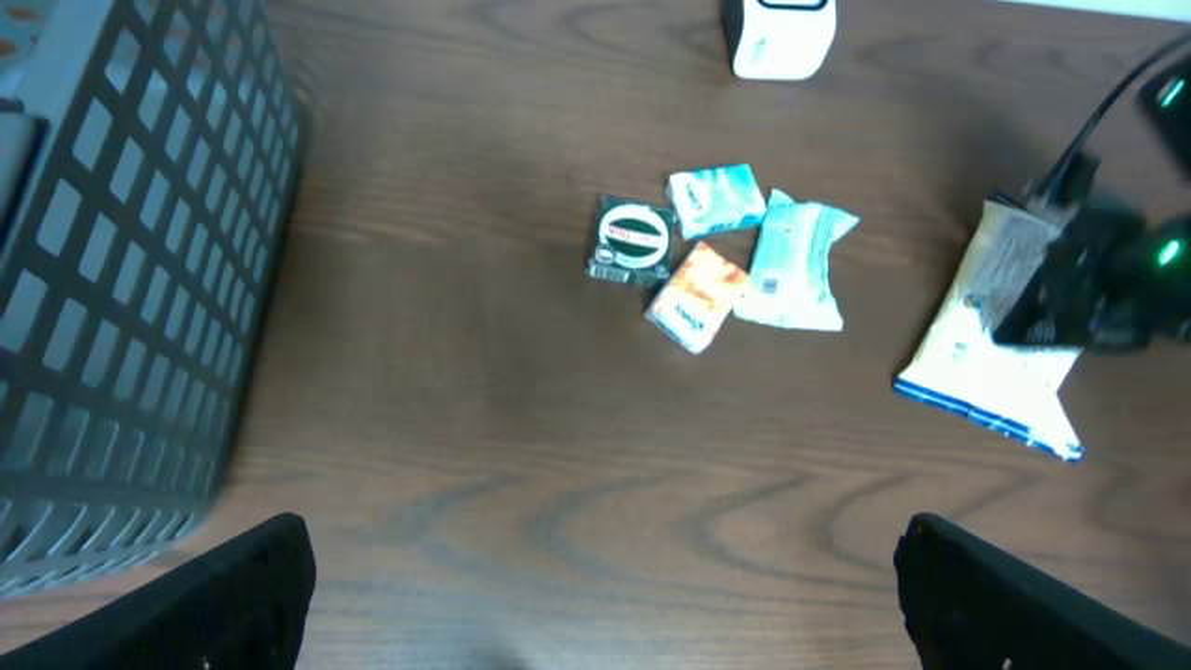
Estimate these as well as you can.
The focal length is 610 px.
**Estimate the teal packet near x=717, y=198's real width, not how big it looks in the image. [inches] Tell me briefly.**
About 2.9in, judging by the image.

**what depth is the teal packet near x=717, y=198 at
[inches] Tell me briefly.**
Depth: 19.5in.

